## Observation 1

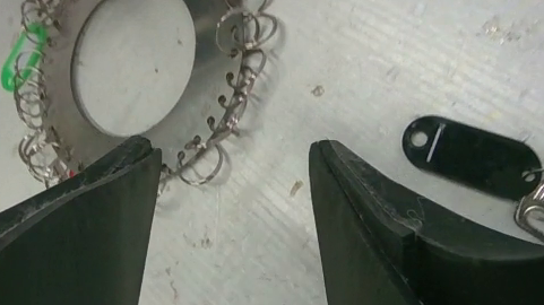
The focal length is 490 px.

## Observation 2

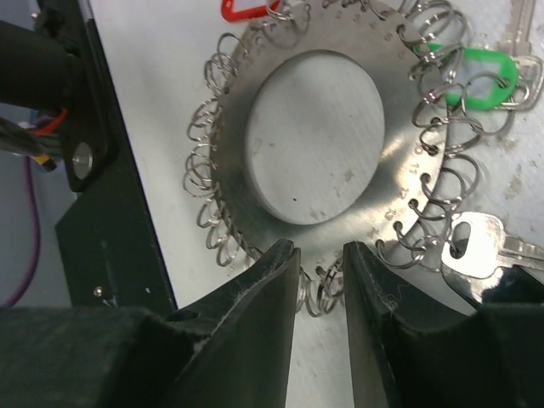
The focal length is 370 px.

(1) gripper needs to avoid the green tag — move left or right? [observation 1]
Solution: Right
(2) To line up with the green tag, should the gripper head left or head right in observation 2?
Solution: Right
